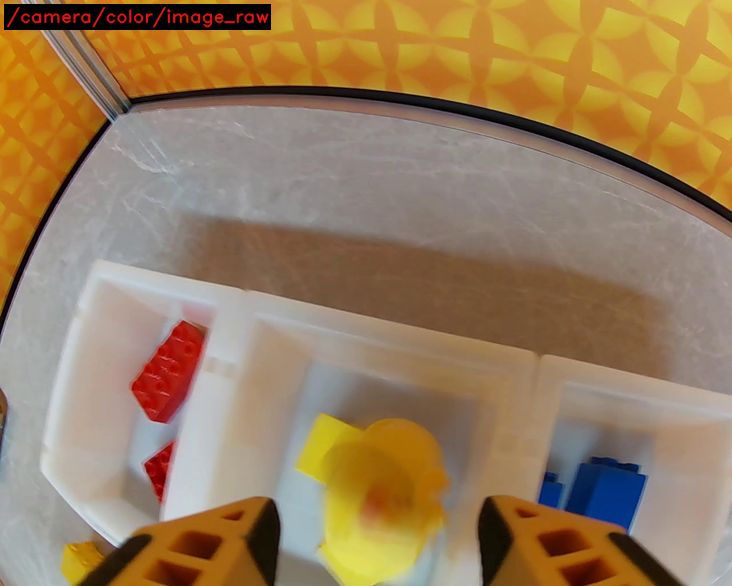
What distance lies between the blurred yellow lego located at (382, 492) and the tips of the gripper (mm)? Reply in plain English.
Distance from the fingertips to the blurred yellow lego located at (382, 492): 42 mm.
